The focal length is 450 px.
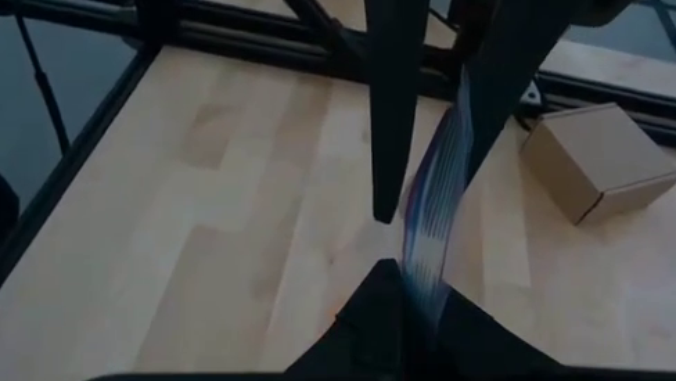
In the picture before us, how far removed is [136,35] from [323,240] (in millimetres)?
344

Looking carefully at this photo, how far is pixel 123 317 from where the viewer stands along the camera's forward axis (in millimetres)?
338

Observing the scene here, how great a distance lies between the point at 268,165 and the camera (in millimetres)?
442

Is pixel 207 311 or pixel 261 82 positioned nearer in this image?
pixel 207 311

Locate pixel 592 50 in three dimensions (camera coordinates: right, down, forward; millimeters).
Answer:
(357, -196, 620)

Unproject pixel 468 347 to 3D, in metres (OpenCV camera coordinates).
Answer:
(0.019, 0.022, 0.062)

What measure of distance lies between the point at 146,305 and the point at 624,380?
14.26 inches

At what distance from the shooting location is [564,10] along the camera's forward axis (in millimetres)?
88

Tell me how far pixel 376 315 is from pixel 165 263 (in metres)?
0.331

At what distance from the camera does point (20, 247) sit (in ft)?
1.195

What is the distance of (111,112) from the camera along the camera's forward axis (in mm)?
464

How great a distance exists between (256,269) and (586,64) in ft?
1.695

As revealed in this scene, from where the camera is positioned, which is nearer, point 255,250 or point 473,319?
point 473,319

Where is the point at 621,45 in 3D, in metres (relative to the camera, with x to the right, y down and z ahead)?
(1.338, -0.686, 2.080)

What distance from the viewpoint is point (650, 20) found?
7.390 feet

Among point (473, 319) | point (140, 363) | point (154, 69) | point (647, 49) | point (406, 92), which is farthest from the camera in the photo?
point (647, 49)

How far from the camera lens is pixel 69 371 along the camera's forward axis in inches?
12.26

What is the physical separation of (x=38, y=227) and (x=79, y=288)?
0.234 feet

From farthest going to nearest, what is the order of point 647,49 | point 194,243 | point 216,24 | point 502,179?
point 647,49
point 216,24
point 502,179
point 194,243

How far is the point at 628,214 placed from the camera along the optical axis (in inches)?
17.78

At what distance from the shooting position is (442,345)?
66mm

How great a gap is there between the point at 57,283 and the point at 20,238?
0.055 meters

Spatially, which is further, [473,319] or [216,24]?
[216,24]
